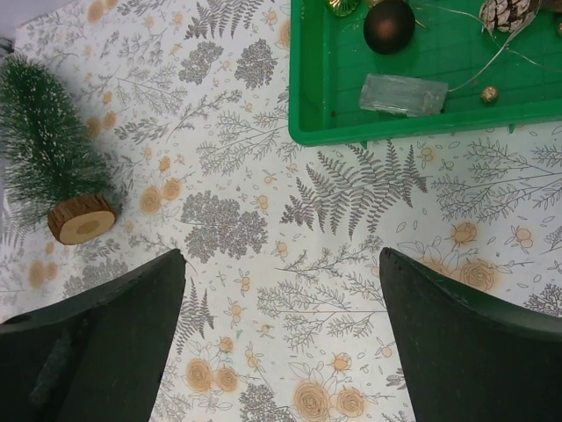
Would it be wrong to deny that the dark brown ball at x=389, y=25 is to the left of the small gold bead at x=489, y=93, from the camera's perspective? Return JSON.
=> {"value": "yes"}
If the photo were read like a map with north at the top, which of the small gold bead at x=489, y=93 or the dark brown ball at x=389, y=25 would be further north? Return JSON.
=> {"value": "the dark brown ball"}
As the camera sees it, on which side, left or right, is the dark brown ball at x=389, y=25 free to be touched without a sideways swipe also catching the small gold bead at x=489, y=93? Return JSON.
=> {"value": "left"}
